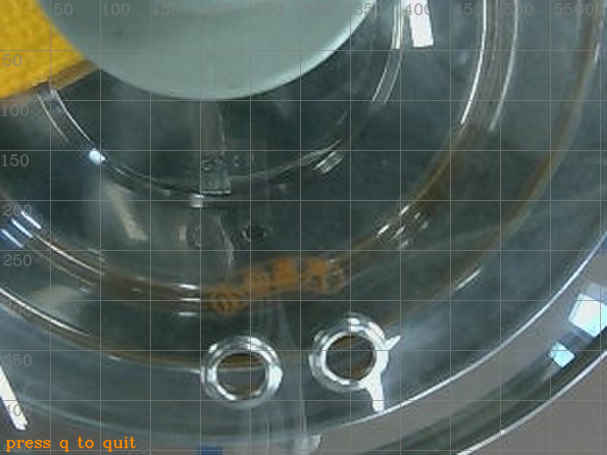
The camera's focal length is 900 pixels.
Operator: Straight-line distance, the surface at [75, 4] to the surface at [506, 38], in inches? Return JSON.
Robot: {"answer_in": 4.8}
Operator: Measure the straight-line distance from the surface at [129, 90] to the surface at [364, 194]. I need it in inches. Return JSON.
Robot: {"answer_in": 2.9}
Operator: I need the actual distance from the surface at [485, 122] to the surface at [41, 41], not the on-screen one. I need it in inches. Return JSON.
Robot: {"answer_in": 4.8}
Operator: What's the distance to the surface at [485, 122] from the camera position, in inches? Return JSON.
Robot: {"answer_in": 9.7}
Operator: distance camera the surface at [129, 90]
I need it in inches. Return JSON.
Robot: {"answer_in": 10.1}
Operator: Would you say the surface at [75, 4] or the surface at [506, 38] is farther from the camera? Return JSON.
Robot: {"answer": "surface at [506, 38]"}
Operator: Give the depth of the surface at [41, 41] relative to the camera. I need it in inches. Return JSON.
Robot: {"answer_in": 9.6}
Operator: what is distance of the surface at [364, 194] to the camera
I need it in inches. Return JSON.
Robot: {"answer_in": 9.8}
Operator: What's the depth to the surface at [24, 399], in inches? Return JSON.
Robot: {"answer_in": 9.0}
